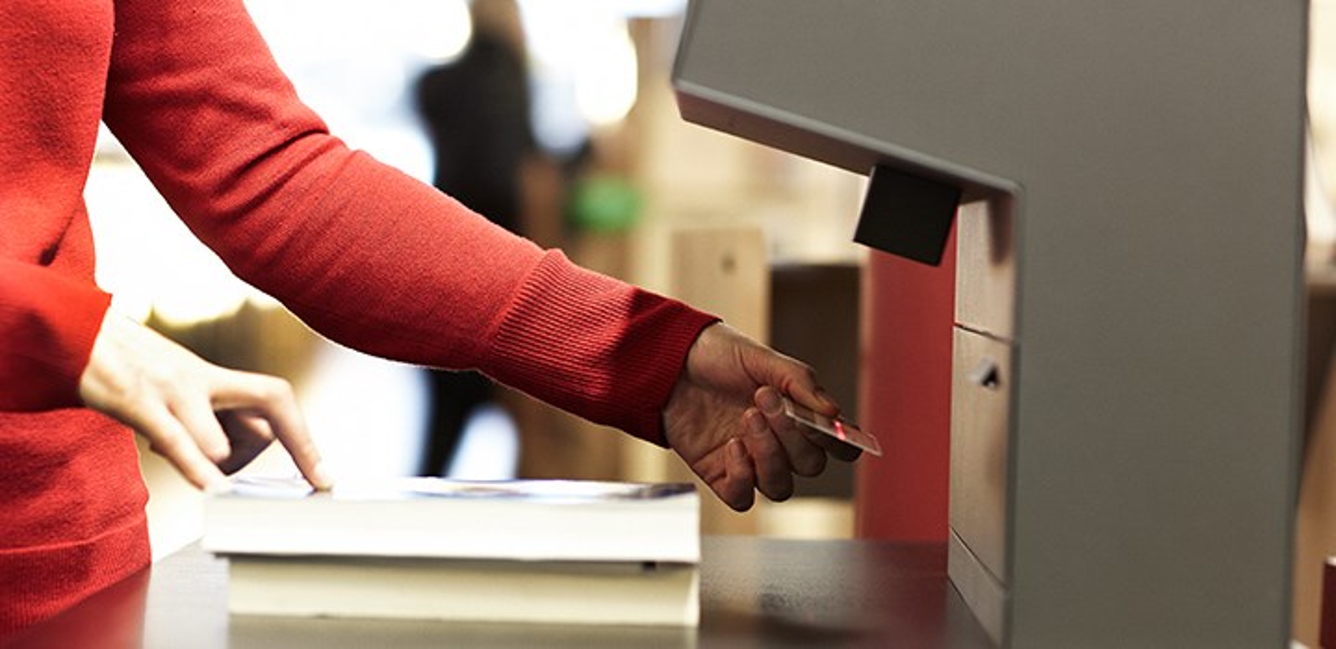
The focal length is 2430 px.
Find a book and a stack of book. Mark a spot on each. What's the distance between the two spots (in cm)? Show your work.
Book: pixel (457, 520), depth ≈ 102.4 cm
Stack of book: pixel (461, 549), depth ≈ 102.5 cm
Difference in the image plane ≈ 1.3 cm
Depth difference = 102.5 - 102.4 = 0.1 cm
Distance = √(difference in the image plane² + depth difference²) = √(1.3² + 0.1²) = 1.3 cm
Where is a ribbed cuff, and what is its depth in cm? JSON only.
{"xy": [596, 345], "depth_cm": 126.6}
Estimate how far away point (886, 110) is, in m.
0.992
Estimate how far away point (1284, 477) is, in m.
0.994
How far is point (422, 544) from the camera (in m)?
1.025
